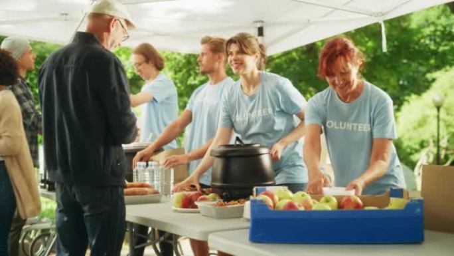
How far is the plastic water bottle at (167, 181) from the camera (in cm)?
416.4
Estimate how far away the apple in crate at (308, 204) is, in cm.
233.4
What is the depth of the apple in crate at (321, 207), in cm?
223.8
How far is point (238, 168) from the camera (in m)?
3.066
